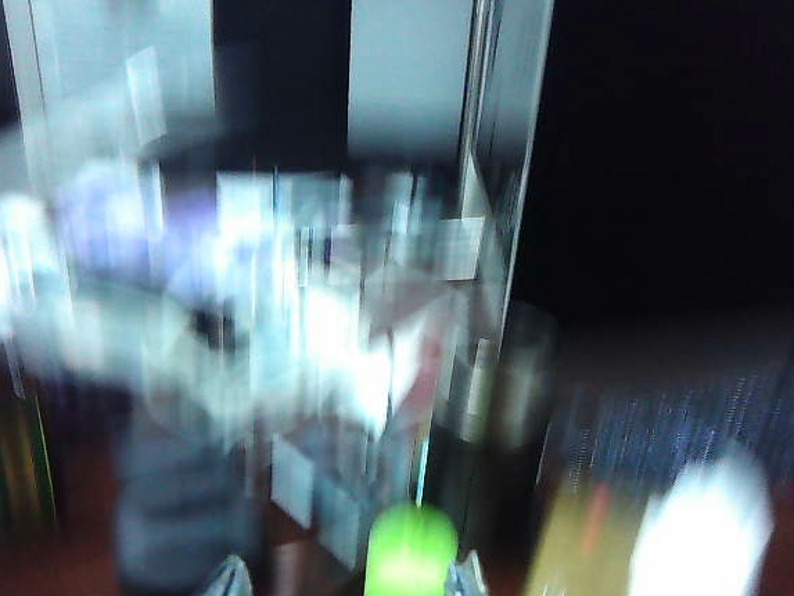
Query: How far apart are the fingertips and the green-capped jar at (408,562), in mm? Return JSON.
Result: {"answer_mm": 302}
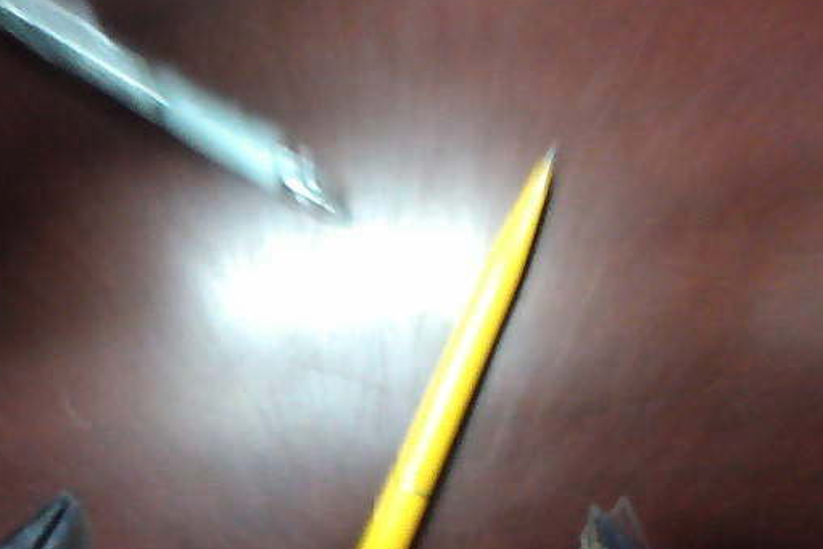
Query: How far apart are the fingertips and the yellow pen at (453,383), in mm? Return JSON.
Result: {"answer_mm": 71}
